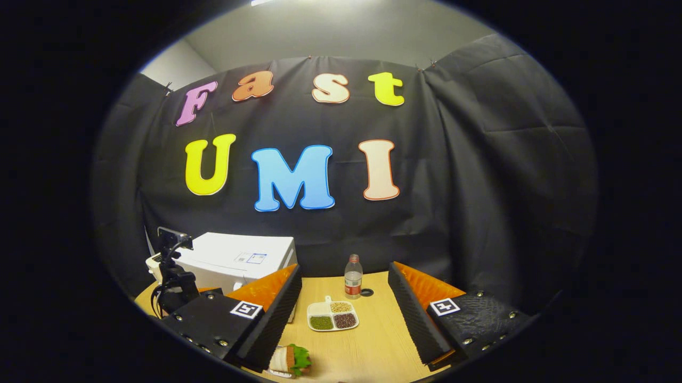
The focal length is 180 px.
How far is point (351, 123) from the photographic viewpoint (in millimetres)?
723

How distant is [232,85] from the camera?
57.8cm

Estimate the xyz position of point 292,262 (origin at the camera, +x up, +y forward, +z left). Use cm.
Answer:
(-28.1, 56.0, 18.3)

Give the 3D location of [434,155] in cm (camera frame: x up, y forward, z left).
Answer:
(22.2, 73.9, -45.8)

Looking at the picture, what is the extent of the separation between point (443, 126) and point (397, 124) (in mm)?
254

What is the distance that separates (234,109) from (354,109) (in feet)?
1.950

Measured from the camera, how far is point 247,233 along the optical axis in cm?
66.5

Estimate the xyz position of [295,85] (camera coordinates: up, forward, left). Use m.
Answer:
(0.618, 0.661, 0.232)

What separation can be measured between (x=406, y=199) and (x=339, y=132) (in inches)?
18.68

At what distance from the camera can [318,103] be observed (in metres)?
0.692

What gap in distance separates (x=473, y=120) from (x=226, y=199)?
119.7cm

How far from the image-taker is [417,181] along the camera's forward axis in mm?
765

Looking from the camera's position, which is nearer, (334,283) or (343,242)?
(334,283)

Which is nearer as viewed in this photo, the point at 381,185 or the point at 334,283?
the point at 334,283

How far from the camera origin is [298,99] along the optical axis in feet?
2.205

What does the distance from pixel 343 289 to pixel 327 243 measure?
243 mm

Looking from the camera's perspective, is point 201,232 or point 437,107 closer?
point 201,232

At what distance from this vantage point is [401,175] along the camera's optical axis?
0.764m

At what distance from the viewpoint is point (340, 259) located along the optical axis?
723mm

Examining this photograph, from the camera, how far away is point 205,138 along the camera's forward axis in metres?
0.580

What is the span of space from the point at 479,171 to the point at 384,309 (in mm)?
732
